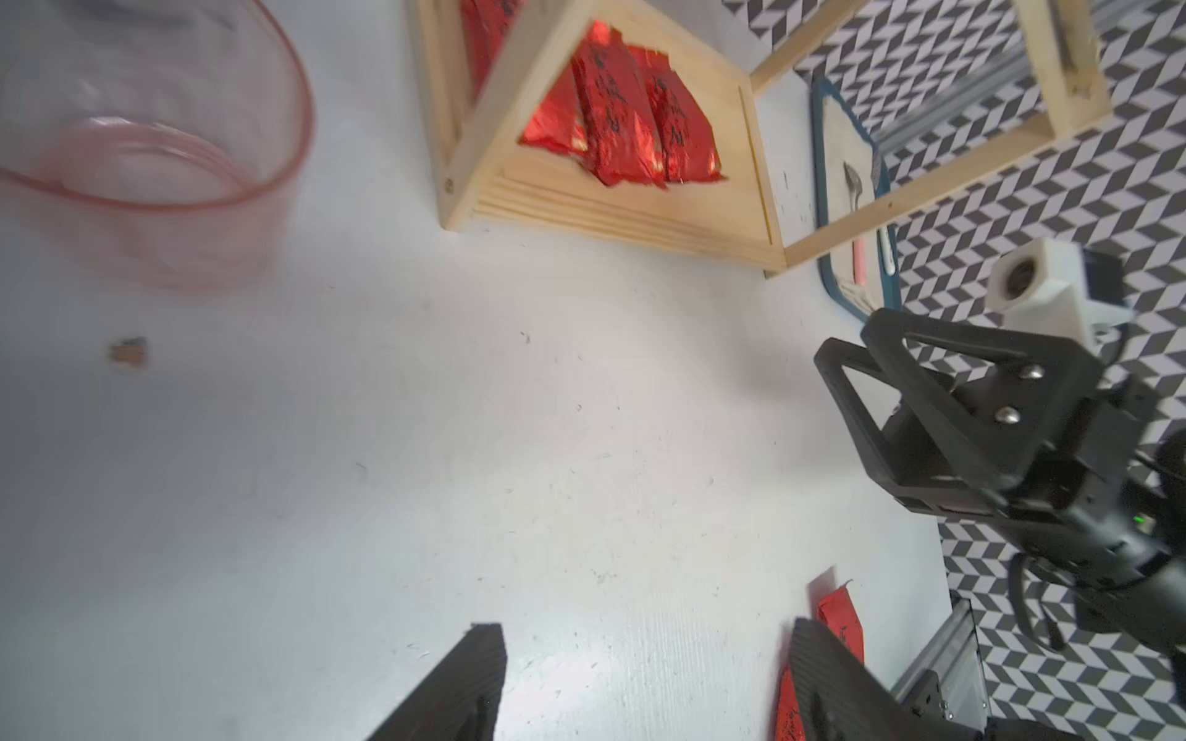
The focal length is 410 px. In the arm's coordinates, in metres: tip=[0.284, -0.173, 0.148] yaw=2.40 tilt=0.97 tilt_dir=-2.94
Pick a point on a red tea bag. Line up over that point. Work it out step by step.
Red tea bag: pixel (623, 134)
Going straight down, the gripper lands at: (444, 574)
Offset right in the picture ≈ 0.061 m
Offset up in the picture ≈ 0.232 m
Picture right, in the arm's axes = (cos(yaw), sin(yaw)) = (cos(2.40), sin(2.40)) = (-0.737, 0.675)
Picture up, in the arm's axes = (-sin(yaw), cos(yaw)) = (-0.675, -0.737)
Move = offset right × picture right + offset up × picture up = 0.061 × (-0.737, 0.675) + 0.232 × (-0.675, -0.737) = (-0.202, -0.130) m
New position = tip + move = (0.284, -0.173) + (-0.202, -0.130) = (0.082, -0.303) m
Distance to move = √((-0.202)² + (-0.130)²) = 0.240 m
Lined up to begin with (within 0.02 m)? 0.240 ≥ 0.02, so no
